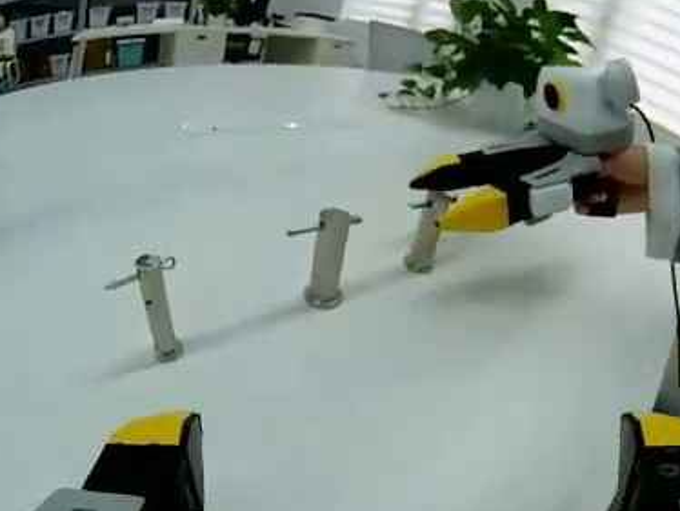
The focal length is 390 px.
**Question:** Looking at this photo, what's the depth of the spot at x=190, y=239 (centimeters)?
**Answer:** approximately 29.8 centimeters

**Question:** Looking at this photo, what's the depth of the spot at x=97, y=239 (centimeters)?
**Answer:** approximately 27.5 centimeters

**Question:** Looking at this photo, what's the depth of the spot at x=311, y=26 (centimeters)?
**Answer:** approximately 314.0 centimeters

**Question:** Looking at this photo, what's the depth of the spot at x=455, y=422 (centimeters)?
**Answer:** approximately 19.6 centimeters

